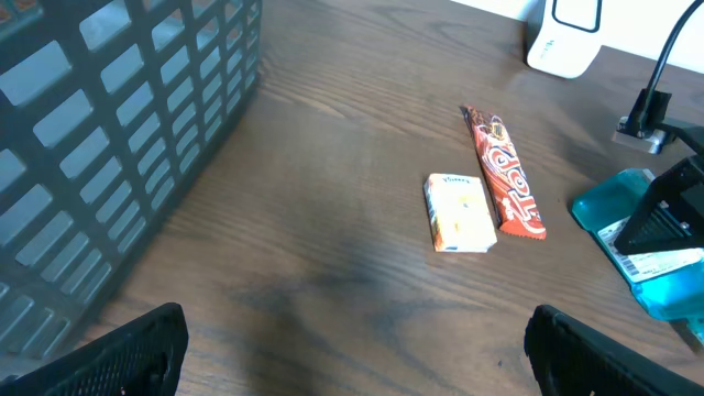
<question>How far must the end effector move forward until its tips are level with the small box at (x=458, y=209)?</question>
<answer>22.6 cm</answer>
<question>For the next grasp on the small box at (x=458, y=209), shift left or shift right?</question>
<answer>right</answer>
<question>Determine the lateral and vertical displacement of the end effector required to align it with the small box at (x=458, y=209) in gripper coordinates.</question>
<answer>9.7 cm to the right / 8.4 cm down</answer>
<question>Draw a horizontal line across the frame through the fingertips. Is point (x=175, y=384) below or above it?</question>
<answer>below</answer>
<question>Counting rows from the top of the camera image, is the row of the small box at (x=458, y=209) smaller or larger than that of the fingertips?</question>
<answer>smaller</answer>
